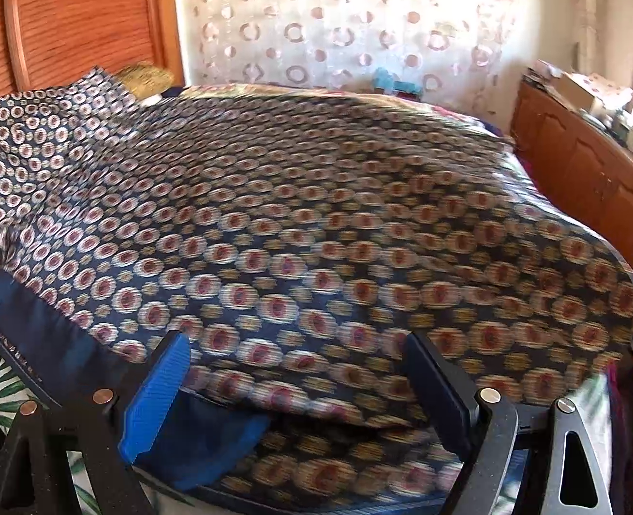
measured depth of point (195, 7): 146.2 cm.
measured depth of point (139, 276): 16.0 cm.
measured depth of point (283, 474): 9.9 cm.
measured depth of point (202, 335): 13.8 cm.
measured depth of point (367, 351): 13.5 cm.
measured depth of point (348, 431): 11.0 cm.
